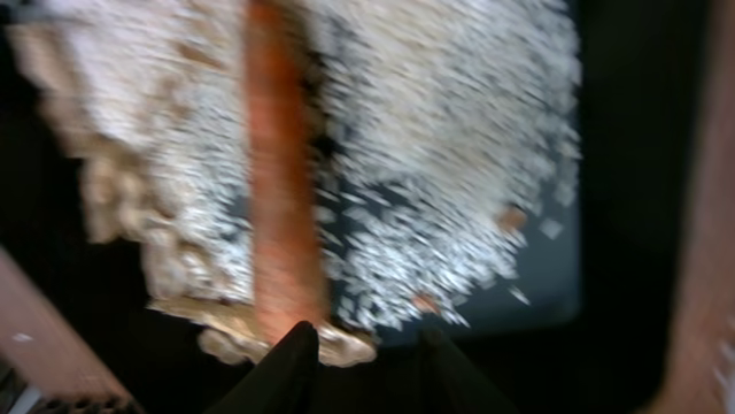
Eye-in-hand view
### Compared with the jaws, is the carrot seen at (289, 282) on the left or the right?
Left for the carrot seen at (289, 282).

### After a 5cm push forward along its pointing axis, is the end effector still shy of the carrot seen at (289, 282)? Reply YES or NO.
NO

